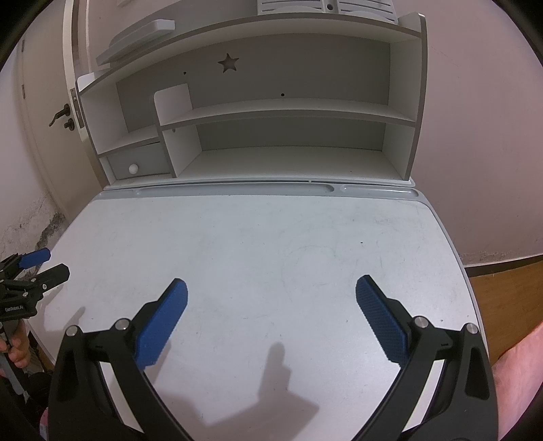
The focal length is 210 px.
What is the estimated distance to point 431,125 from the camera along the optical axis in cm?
39.7

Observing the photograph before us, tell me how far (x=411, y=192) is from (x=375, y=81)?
0.858 ft

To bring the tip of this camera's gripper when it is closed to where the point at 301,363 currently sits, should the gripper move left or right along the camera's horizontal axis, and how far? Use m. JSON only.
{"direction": "right", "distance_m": 0.023}

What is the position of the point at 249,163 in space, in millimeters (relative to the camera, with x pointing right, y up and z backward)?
(-52, 126, -434)

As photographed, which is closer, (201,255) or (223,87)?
(201,255)

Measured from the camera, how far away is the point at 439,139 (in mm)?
413

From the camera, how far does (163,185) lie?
41.1 centimetres

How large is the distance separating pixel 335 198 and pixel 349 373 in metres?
0.252

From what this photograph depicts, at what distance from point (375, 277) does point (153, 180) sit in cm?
47.5

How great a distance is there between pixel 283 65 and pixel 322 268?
414mm

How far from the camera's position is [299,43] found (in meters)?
0.318

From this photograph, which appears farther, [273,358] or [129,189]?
[129,189]

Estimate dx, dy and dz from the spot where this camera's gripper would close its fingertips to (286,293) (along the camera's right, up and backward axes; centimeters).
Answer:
(1.3, -3.7, -7.6)

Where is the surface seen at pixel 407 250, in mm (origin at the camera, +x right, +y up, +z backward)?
(173, -37, -228)

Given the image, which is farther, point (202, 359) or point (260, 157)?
point (260, 157)

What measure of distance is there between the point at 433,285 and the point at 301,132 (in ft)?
1.381

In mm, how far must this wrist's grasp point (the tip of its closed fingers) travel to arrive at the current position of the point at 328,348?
95

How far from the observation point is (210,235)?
278 mm

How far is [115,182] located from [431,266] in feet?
2.358

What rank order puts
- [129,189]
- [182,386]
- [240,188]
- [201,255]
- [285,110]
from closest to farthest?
[182,386] < [201,255] < [285,110] < [240,188] < [129,189]

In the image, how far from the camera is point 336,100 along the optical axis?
379 mm

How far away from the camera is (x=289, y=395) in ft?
0.418

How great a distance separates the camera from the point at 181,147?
1.389ft

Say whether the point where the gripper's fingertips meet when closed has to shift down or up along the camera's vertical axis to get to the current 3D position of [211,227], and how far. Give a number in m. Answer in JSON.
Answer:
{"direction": "up", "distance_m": 0.028}

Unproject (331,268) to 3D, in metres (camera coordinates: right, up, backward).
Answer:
(0.065, -0.052, -0.224)

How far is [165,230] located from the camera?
29.4 centimetres

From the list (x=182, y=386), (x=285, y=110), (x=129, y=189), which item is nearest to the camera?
(x=182, y=386)
